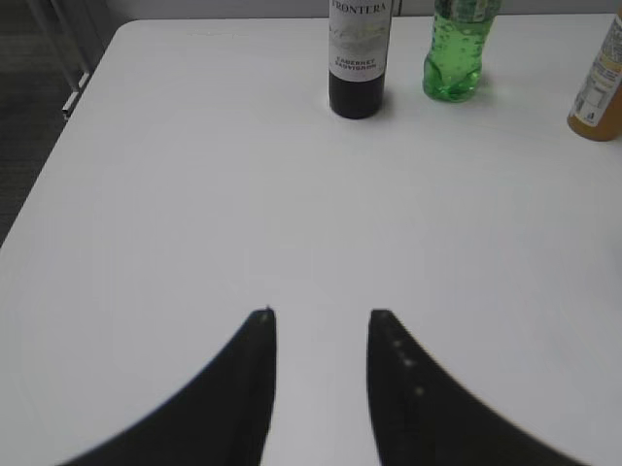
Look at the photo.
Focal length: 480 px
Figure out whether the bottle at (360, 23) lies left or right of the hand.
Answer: Right.
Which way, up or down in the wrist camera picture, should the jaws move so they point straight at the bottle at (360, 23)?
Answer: Up.
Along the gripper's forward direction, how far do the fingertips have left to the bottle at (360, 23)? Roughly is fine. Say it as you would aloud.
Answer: Forty-one centimetres.
